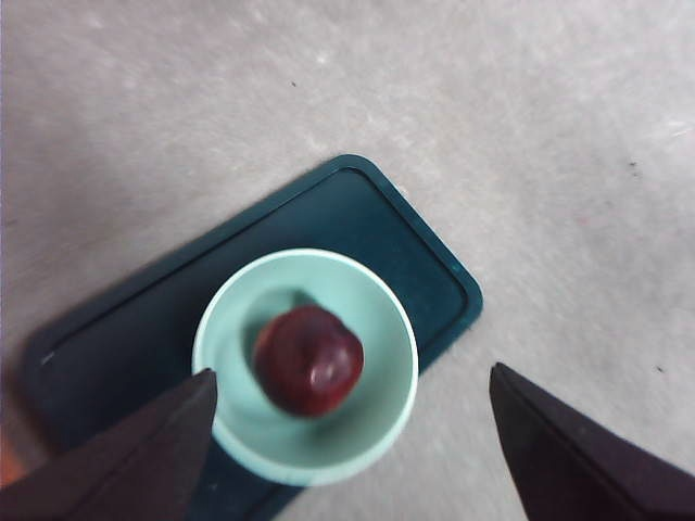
**Question:** How far from the camera would you say the plum at x=310, y=361 is in cm?
**Answer:** ~26.1 cm

**Question:** How much is the distance from the bowl at x=382, y=315 to the plum at x=310, y=361 in cm?
**Answer:** ~6.1 cm

**Question:** distance from the surface at x=580, y=395 to the surface at x=135, y=199 in cm?
**Answer:** ~34.6 cm

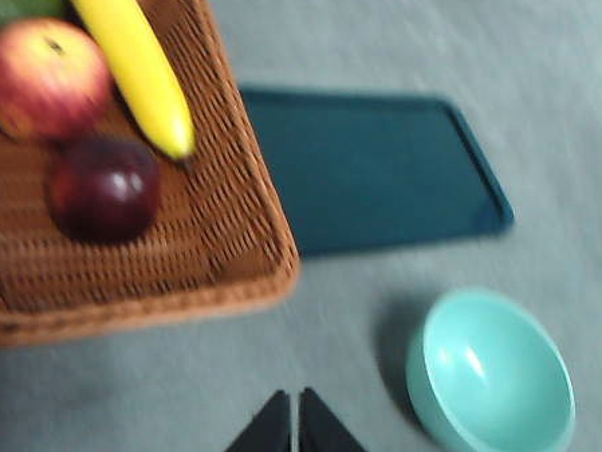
**Question:** How far from the camera would you say the surface at x=36, y=318 is in cm?
**Answer:** ~28.6 cm

**Question:** How much is the distance from the dark flat tray at x=373, y=166 to the yellow banana at x=122, y=40 in cm?
**Answer:** ~23.0 cm

**Question:** distance from the red-orange apple at x=46, y=77 to the surface at x=561, y=432 in cm?
**Answer:** ~38.6 cm

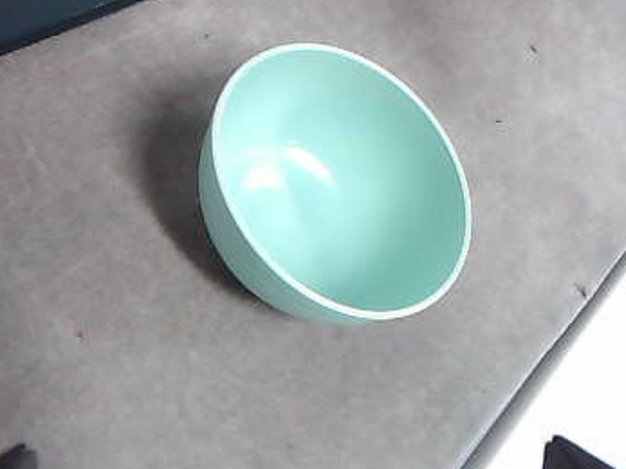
**Question:** How far from the camera would you say the surface at x=471, y=267 is in cm?
**Answer:** ~42.1 cm

**Question:** How much is the distance from the bowl at x=332, y=179 to the surface at x=141, y=430 in cm?
**Answer:** ~15.1 cm

**Question:** distance from the surface at x=542, y=249 to the surface at x=51, y=415 in cm?
**Answer:** ~27.9 cm

